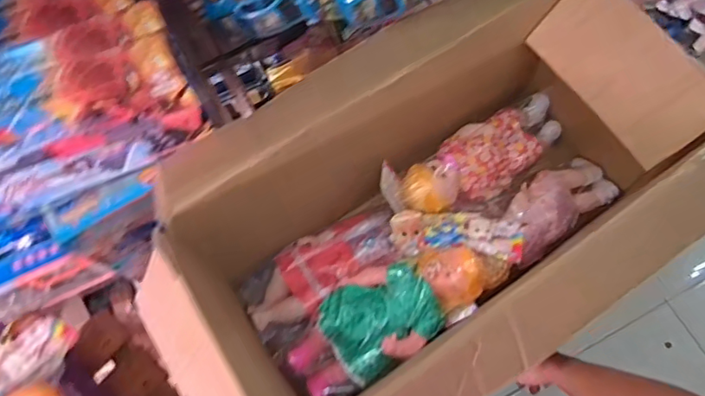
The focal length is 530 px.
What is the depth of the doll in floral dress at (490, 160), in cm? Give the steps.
Endpoints: (400, 196), (560, 124)
Real size ~ 29.3 cm
Size in pixels = sqrt((560 - 400)**2 + (196 - 124)**2) = 175 px
Depth = focal length * real size / size in pixels = 530 * 29.3 / 175 = 88.7 cm
